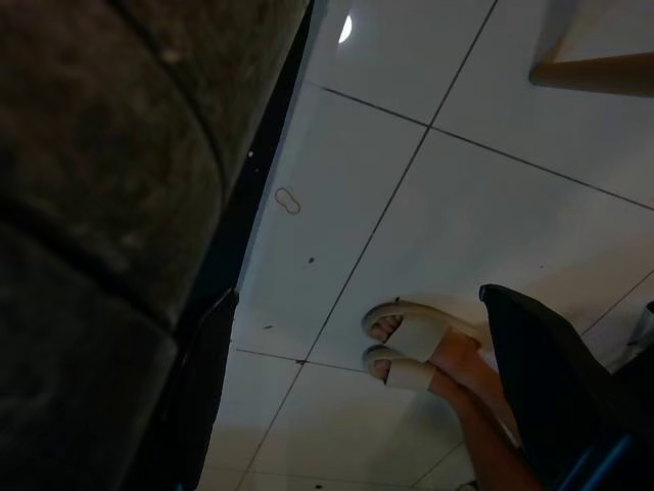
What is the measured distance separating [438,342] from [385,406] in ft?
0.794

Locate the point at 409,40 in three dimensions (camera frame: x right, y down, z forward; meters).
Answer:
(0.101, -0.244, 0.505)

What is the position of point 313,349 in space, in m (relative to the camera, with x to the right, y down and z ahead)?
(-0.026, 0.214, 0.810)

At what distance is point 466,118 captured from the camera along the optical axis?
0.558 metres

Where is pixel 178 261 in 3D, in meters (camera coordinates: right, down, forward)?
(-0.022, 0.003, 0.063)

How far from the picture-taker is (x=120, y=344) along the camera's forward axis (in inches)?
2.65

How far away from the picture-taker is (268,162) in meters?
0.596

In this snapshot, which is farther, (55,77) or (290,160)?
(290,160)

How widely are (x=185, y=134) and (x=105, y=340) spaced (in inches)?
1.39

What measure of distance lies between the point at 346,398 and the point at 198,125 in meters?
0.915

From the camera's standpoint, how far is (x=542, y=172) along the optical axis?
60.7cm

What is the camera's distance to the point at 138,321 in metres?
0.061

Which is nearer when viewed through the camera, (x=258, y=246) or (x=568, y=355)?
(x=568, y=355)

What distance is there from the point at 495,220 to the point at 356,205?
220 millimetres

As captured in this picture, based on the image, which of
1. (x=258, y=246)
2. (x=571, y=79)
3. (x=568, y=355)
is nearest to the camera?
(x=568, y=355)

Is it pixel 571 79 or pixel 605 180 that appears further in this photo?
pixel 605 180

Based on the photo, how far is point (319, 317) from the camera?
2.511 feet

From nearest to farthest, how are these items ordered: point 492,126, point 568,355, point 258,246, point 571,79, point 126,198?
1. point 126,198
2. point 568,355
3. point 571,79
4. point 492,126
5. point 258,246

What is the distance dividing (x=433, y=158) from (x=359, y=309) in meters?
0.304

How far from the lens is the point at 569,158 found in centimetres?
59.7

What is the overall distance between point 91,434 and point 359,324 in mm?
725

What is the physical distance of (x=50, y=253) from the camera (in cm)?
4.4

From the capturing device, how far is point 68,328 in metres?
0.059
